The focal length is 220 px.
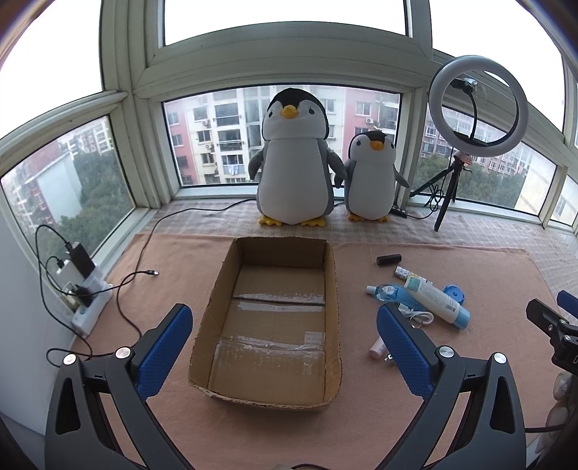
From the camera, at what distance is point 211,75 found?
37.7 centimetres

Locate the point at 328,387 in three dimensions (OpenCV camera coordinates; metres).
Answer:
(0.052, 0.180, 0.226)

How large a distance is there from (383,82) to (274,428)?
654 mm

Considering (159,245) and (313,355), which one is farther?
(159,245)

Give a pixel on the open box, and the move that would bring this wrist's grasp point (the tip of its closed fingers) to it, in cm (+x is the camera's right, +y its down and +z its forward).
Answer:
(267, 322), offset (-2.7, 9.0, 19.2)

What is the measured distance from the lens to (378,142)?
402 mm

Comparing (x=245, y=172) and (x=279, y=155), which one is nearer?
(x=279, y=155)

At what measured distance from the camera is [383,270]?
396mm

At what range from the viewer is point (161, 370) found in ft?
0.22

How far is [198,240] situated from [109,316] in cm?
26.5

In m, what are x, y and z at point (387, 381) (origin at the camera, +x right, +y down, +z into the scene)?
(0.142, 0.196, 0.238)

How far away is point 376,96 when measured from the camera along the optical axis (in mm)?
428

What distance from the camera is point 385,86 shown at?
0.38 m

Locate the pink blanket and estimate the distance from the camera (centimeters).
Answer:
(361,416), 20.6 centimeters

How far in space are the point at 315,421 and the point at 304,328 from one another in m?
0.14

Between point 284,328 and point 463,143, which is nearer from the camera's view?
point 284,328

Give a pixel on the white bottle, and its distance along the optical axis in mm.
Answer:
[435,298], 297 mm

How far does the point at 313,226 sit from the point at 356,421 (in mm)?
405

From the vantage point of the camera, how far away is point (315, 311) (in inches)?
13.13

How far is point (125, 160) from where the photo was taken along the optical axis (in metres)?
0.47

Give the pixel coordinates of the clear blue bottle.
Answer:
(387, 291)

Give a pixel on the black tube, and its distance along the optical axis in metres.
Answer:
(389, 259), 0.401 metres
